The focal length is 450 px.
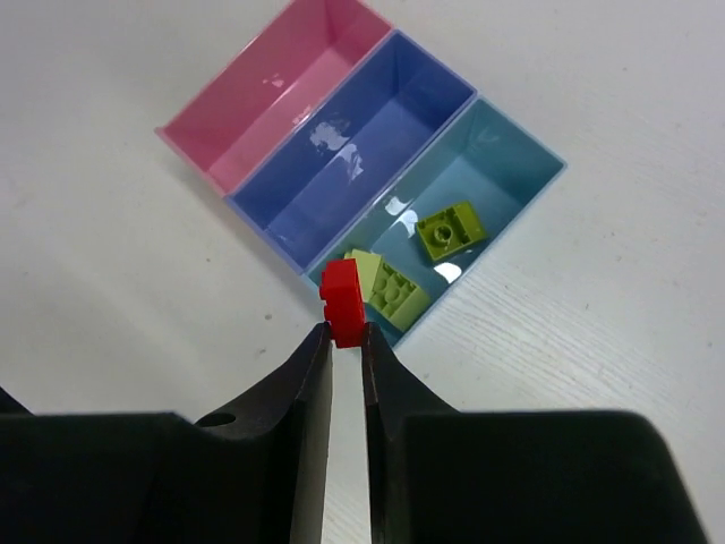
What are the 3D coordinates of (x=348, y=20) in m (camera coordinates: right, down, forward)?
(-0.012, -0.190, 0.333)

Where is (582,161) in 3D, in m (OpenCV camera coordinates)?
(0.169, -0.088, 0.345)

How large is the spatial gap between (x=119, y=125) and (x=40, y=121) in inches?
3.09

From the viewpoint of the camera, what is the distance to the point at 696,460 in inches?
11.91

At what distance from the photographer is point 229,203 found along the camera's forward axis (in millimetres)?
291

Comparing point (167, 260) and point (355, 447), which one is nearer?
point (355, 447)

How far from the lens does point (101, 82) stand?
40.3 centimetres

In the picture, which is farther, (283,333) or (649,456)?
(283,333)

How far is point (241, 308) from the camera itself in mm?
356

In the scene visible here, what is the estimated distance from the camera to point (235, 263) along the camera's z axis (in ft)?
1.19

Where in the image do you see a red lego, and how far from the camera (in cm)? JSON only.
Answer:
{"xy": [344, 300], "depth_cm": 13.6}

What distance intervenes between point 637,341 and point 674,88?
0.20 meters

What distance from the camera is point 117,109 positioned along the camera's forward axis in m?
0.40

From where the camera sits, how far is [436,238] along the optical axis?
32.4 centimetres

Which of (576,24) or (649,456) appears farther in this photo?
(576,24)

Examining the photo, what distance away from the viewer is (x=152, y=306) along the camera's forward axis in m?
0.36

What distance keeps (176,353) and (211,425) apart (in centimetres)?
31.5

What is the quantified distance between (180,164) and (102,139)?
80mm
